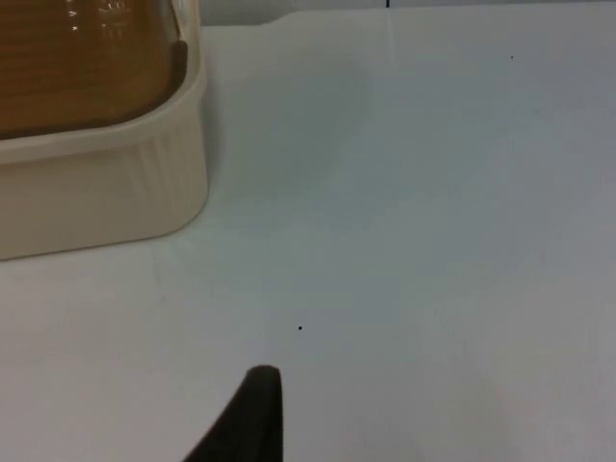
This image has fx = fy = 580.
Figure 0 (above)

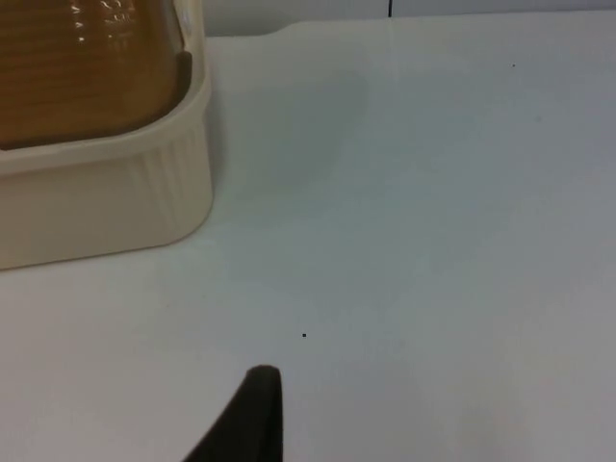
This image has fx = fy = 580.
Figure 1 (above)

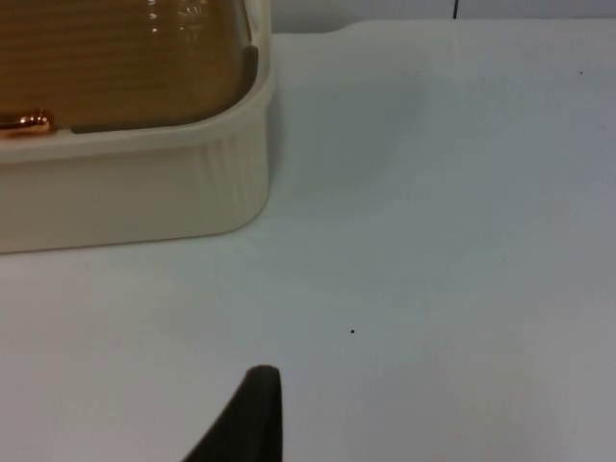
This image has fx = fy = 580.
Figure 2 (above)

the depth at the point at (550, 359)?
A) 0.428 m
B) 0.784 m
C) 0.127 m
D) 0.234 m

A) 0.428 m

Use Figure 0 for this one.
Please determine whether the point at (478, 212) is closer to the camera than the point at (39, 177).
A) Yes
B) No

B) No

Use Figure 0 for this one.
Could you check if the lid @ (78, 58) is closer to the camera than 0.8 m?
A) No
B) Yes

B) Yes

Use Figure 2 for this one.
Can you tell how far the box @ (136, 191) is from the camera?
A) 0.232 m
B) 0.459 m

B) 0.459 m

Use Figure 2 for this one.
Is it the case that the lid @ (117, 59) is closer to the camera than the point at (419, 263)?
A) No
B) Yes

B) Yes

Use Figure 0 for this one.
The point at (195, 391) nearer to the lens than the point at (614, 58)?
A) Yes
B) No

A) Yes

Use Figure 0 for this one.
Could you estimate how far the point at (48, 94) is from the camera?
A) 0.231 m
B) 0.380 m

B) 0.380 m

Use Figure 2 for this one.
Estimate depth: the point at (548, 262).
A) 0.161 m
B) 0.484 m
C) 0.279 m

B) 0.484 m

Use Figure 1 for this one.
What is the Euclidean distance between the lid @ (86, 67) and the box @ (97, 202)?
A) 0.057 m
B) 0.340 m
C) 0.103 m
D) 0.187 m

C) 0.103 m

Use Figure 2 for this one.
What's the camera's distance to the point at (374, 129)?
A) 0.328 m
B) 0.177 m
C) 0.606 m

C) 0.606 m

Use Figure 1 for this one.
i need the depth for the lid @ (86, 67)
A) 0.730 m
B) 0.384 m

B) 0.384 m

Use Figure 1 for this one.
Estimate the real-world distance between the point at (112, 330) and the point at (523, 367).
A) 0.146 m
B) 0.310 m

B) 0.310 m

